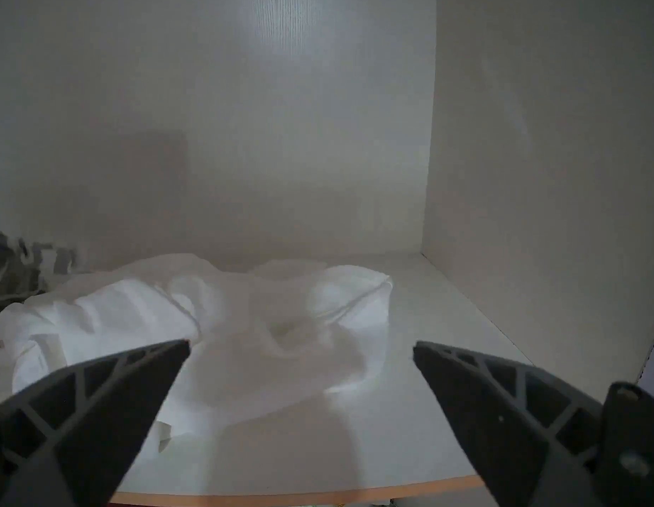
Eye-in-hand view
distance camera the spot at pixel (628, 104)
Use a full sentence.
Looking through the camera, the spot at pixel (628, 104) is about 0.247 m away.
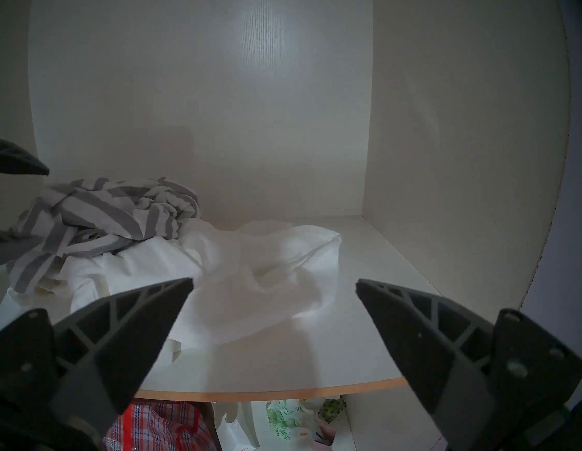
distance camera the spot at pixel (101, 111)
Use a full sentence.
Looking through the camera, the spot at pixel (101, 111) is about 0.561 m away.
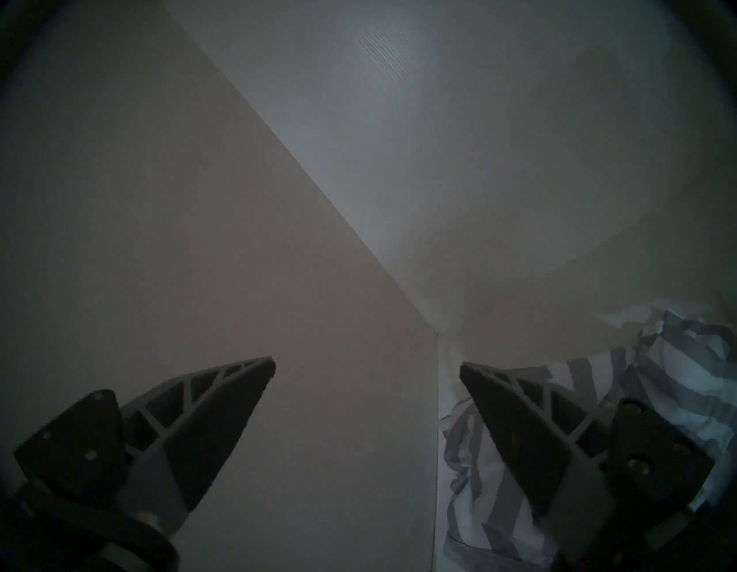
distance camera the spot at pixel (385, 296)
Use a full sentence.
Looking through the camera, the spot at pixel (385, 296) is about 0.453 m away.
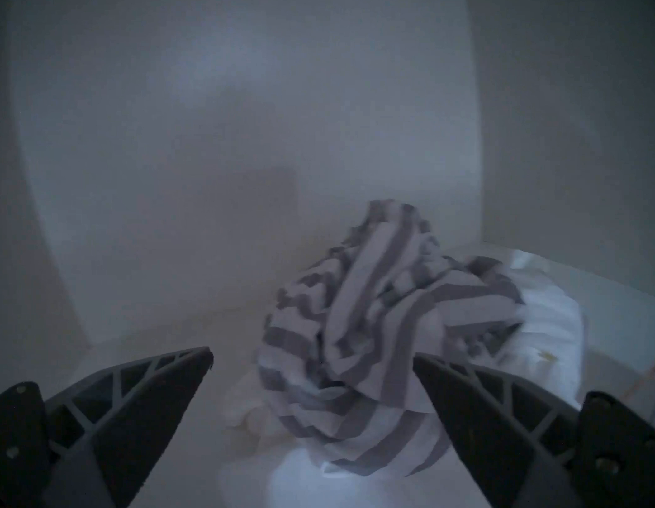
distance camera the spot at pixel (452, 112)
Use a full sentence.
Looking through the camera, the spot at pixel (452, 112) is about 0.634 m away.
